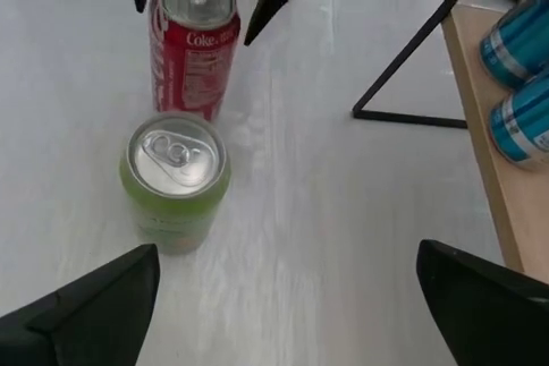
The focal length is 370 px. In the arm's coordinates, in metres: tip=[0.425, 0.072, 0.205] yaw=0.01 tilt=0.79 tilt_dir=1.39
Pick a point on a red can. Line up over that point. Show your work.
Red can: pixel (194, 24)
Spot straight below the gripper: (218, 329)
Gap right in the image ~ -0.037 m
Gap up in the image ~ 0.184 m
Image right, in the arm's axes = (cos(yaw), sin(yaw)) = (cos(0.01), sin(0.01)) = (1.000, 0.010)
Image up, in the arm's axes = (-sin(yaw), cos(yaw)) = (-0.010, 1.000)
Move = gap right * image right + gap up * image up = -0.037 * (1.000, 0.010) + 0.184 * (-0.010, 1.000) = (-0.039, 0.184) m
New position = tip + move = (0.425, 0.072) + (-0.039, 0.184) = (0.386, 0.256) m
Length of the move = sqrt((-0.039)**2 + 0.184**2) = 0.188 m
Lined up already (within 0.02 m)? 0.188 >= 0.02, so no
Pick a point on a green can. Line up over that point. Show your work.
Green can: pixel (175, 163)
Spot straight below the gripper: (218, 329)
Gap right in the image ~ -0.041 m
Gap up in the image ~ 0.079 m
Image right, in the arm's axes = (cos(yaw), sin(yaw)) = (cos(0.01), sin(0.01)) = (1.000, 0.010)
Image up, in the arm's axes = (-sin(yaw), cos(yaw)) = (-0.010, 1.000)
Move = gap right * image right + gap up * image up = -0.041 * (1.000, 0.010) + 0.079 * (-0.010, 1.000) = (-0.042, 0.079) m
New position = tip + move = (0.425, 0.072) + (-0.042, 0.079) = (0.383, 0.151) m
Length of the move = sqrt((-0.042)**2 + 0.079**2) = 0.089 m
Lined up already (within 0.02 m)? 0.089 >= 0.02, so no
